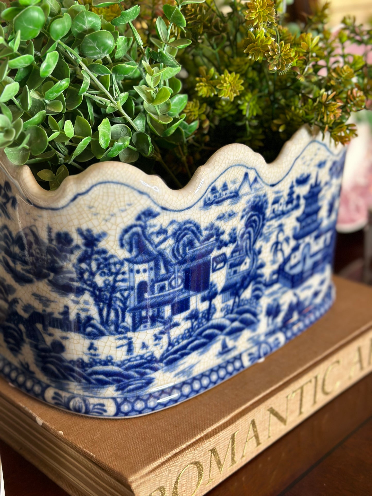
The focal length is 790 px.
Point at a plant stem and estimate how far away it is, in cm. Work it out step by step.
Location: (96, 83)
Opposite edges: (60, 40), (138, 130)
Size in the image = sqrt((138 - 60)**2 + (130 - 40)**2) = 119 px
Actual size ~ 6.8 cm
Depth = focal length * actual size / size in the image = 790 * 6.8 / 119 = 45.1 cm
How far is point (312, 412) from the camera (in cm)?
58.0
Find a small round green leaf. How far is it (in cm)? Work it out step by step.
Location: (29, 22)
Opposite edges: (20, 39), (39, 7)
Size in the image = sqrt((39 - 20)**2 + (39 - 7)**2) = 37 px
Actual size ~ 2.0 cm
Depth = focal length * actual size / size in the image = 790 * 2.0 / 37 = 42.7 cm
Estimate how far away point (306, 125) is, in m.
0.537
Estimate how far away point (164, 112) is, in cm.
48.7
